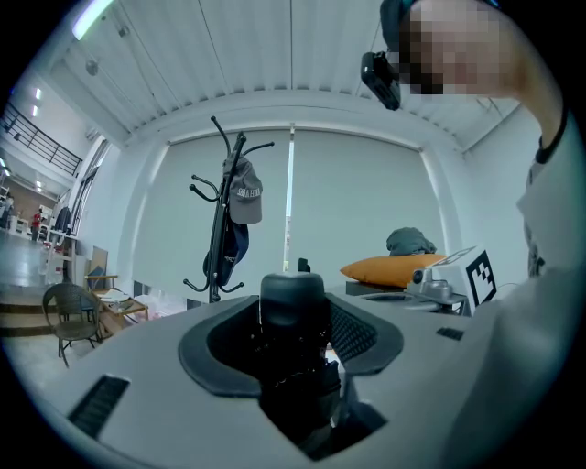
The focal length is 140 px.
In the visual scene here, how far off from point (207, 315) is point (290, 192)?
1.171 meters

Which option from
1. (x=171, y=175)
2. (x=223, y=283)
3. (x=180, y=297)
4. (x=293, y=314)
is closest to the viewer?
(x=293, y=314)

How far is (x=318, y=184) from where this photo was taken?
118.8 centimetres

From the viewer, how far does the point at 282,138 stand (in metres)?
1.315

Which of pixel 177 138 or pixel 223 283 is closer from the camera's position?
pixel 223 283

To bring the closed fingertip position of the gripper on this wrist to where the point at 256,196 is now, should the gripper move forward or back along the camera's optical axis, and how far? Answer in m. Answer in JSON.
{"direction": "forward", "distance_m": 0.355}

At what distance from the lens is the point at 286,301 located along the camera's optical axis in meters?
0.092

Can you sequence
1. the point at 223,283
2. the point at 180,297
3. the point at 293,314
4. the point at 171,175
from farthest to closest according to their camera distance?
the point at 171,175
the point at 180,297
the point at 223,283
the point at 293,314

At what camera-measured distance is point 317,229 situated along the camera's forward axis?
43.20 inches

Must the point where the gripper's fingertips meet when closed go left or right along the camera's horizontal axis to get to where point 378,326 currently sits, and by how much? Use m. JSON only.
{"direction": "right", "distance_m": 0.035}

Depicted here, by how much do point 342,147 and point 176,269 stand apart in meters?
2.038

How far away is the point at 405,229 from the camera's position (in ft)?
1.738

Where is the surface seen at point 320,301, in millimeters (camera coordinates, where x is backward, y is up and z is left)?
(-98, -54, -22)

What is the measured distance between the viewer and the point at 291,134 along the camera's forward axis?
1.331 meters

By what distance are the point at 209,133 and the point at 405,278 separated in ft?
7.092

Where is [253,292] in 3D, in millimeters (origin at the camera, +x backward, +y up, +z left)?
(-989, -468, 296)

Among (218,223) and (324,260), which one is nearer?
(218,223)

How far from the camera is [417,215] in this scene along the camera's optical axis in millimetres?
1136

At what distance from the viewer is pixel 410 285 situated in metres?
0.157

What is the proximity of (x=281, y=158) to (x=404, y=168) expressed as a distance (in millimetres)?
1408

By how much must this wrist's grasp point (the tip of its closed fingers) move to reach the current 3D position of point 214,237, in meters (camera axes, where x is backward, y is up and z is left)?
(-0.338, 0.032, 0.278)

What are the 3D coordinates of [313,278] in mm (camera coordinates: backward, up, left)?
(-99, -35, -16)

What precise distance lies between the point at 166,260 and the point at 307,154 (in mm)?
1723

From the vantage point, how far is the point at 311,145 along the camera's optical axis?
1.293m

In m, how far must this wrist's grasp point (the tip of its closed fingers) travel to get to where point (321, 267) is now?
0.972

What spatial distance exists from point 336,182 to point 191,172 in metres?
1.504

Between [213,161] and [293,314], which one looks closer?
[293,314]
